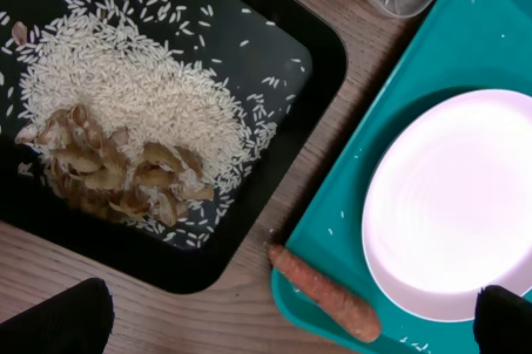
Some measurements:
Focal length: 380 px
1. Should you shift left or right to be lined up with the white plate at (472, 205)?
right
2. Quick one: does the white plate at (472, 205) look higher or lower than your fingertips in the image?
higher
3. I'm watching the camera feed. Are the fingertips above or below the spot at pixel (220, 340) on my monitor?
above
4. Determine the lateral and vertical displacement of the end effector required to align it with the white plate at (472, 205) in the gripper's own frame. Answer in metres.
0.143 m to the right, then 0.091 m down
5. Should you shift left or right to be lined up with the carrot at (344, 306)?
right
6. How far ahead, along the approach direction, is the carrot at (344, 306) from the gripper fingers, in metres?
0.132 m
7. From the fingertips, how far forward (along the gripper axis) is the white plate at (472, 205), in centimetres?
18.8 cm
